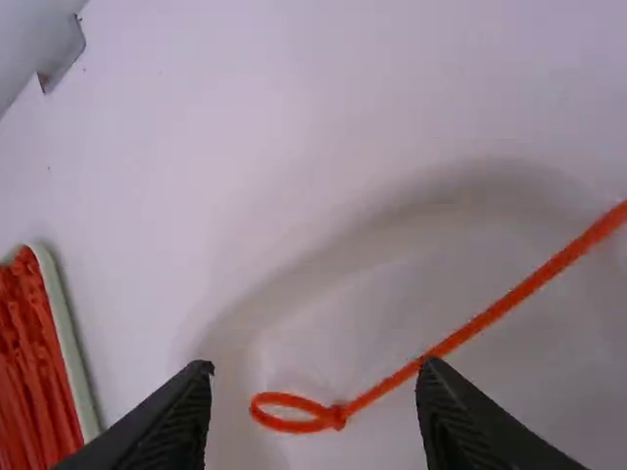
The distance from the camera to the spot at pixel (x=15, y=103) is 13.5 in.
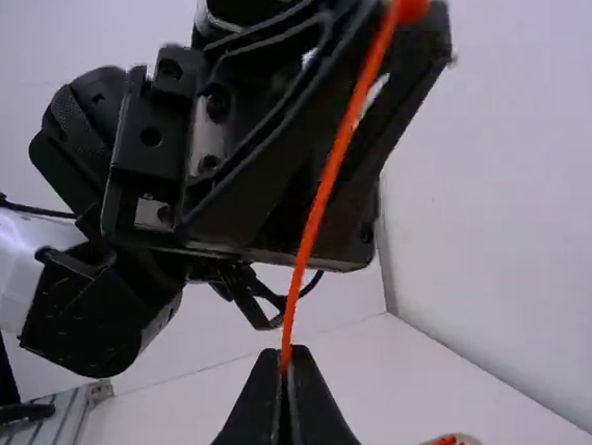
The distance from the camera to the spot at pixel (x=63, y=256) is 8.4 in.
